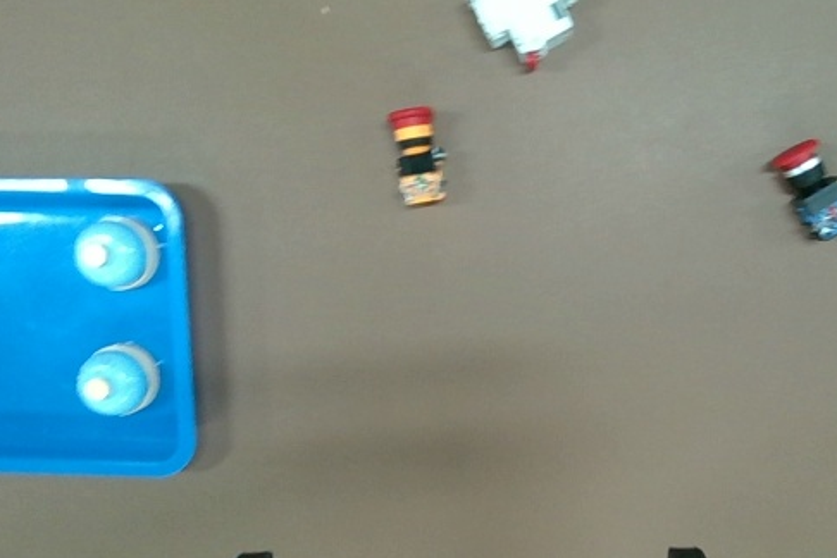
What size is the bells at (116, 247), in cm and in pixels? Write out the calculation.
Physical size: about 6.2 cm
Edges: (116, 217), (116, 290)
Size in pixels = 290 - 217 = 73 px
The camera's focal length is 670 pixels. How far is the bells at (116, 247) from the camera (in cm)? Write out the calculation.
Depth = focal length * physical size / size in pixels = 670 * 6.2 / 73 = 56.9 cm
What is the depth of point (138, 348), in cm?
60.7
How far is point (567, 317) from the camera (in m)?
0.584
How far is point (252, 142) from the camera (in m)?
0.579
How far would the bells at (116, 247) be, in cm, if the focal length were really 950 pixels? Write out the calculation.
Depth = focal length * physical size / size in pixels = 950 * 6.2 / 73 = 80.7 cm
